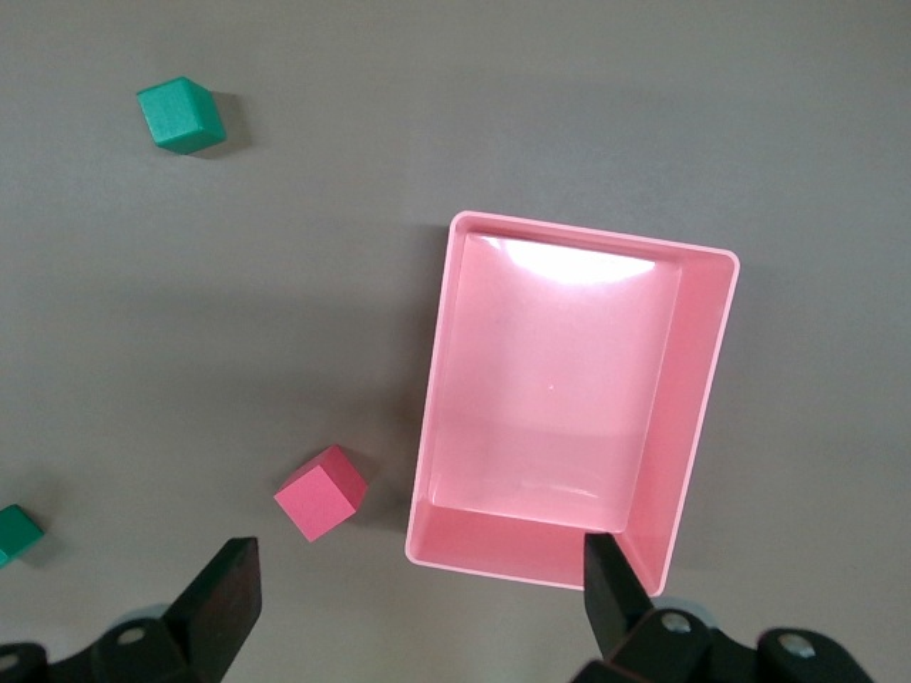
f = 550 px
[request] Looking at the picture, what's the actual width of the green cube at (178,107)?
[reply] 2.5 inches
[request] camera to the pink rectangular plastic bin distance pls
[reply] 22.1 inches
